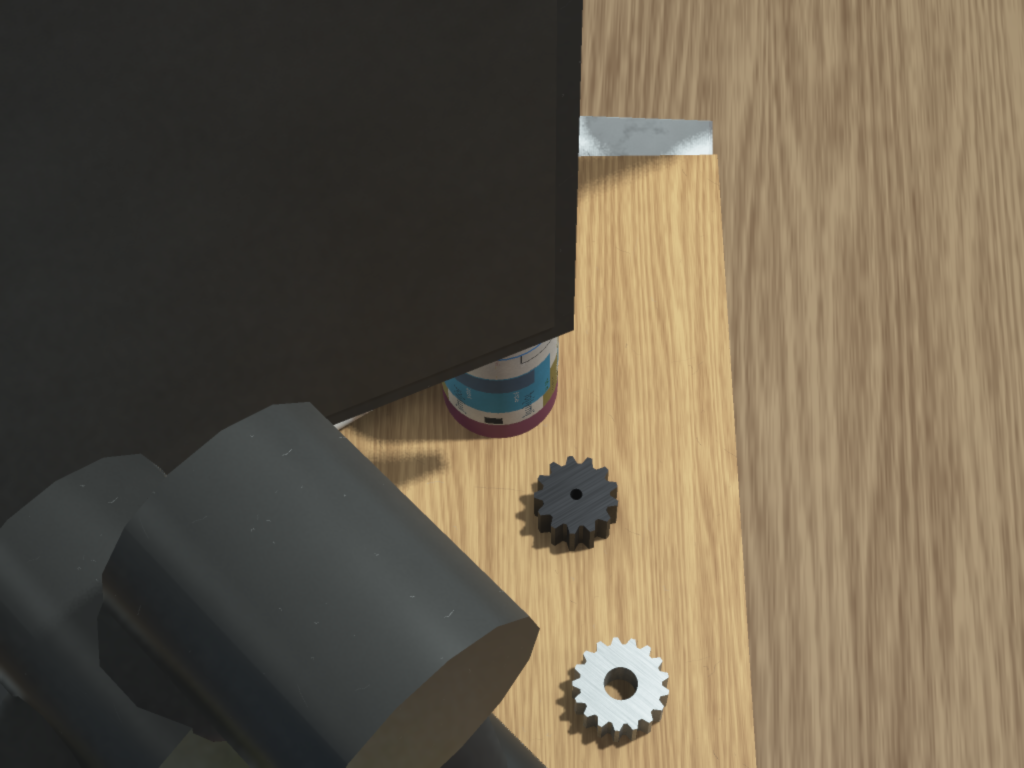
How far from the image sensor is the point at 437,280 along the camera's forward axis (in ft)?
2.242

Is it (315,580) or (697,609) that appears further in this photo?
(697,609)

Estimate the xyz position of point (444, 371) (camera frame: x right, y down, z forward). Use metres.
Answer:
(-0.027, -0.005, 0.750)

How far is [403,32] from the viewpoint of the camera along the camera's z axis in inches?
21.63

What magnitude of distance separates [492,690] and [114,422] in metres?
0.290

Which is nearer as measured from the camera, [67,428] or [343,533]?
[343,533]

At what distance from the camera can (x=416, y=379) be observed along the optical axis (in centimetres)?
74.4

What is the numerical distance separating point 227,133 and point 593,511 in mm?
343

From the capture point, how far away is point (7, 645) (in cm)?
46.1

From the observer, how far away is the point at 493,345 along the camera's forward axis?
747 millimetres

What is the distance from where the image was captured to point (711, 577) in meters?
0.855

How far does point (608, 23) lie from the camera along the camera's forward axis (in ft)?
5.715

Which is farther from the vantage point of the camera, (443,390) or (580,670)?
(443,390)

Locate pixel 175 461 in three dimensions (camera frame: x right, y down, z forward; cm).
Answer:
(-13.0, 3.0, 71.8)

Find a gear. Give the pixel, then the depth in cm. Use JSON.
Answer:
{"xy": [575, 503], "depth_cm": 84.9}

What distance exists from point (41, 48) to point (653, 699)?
43.4cm

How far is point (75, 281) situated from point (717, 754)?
37.8cm

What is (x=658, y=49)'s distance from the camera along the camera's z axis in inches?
68.02
